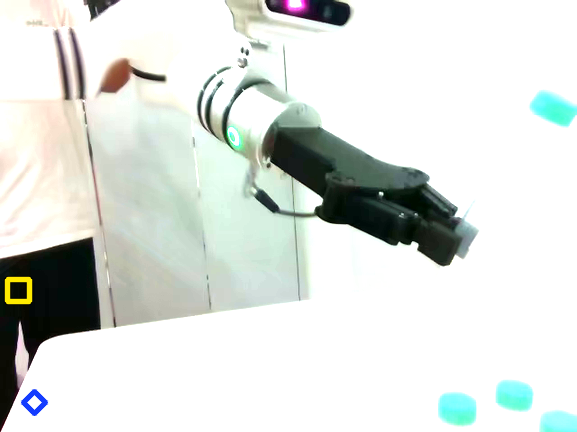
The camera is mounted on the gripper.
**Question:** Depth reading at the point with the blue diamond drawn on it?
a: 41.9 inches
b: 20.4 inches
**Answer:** b

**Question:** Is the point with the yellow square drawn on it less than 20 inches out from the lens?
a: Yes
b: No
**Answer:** b

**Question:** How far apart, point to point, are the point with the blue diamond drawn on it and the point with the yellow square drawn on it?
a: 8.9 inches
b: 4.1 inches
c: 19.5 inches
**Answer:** c

